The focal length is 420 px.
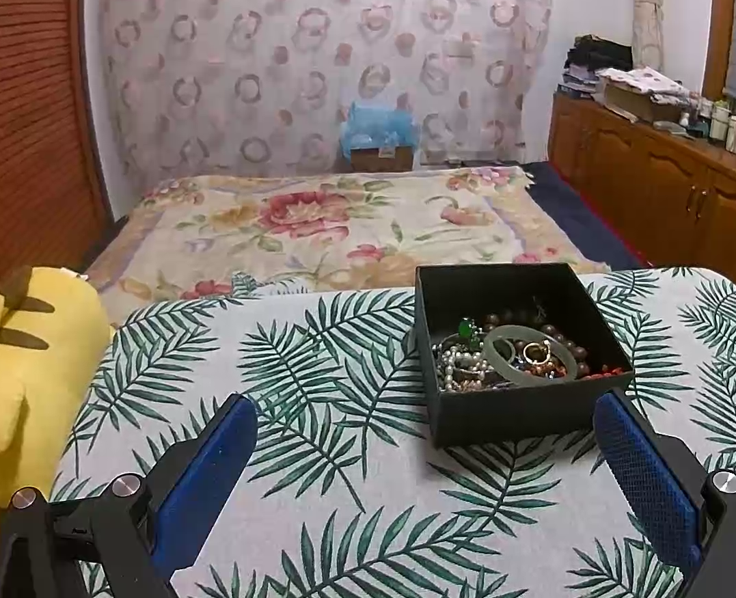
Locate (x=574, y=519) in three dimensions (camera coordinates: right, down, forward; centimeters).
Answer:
(11.7, 13.4, 20.3)

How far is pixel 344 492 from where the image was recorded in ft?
0.769

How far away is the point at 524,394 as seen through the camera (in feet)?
0.732

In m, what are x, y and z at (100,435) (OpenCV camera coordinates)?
(-0.206, 0.104, 0.260)

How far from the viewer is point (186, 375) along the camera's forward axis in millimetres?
311

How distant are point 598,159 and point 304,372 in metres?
1.929

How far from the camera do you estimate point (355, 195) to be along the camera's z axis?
50.97 inches

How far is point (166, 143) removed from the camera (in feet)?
6.255

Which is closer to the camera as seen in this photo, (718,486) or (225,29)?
(718,486)

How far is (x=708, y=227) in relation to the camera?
43.54 inches

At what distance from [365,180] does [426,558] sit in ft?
4.264

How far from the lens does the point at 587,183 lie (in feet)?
5.997

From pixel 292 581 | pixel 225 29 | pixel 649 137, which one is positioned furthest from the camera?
pixel 225 29

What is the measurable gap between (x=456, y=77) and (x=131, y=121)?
5.609ft

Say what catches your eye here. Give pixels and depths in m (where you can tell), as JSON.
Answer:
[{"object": "yellow plush toy", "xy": [14, 378]}, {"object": "black box", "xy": [522, 352], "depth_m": 0.301}]

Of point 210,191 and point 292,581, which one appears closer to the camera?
point 292,581

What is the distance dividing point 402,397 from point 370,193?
108.1cm

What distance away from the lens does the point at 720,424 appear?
232 mm
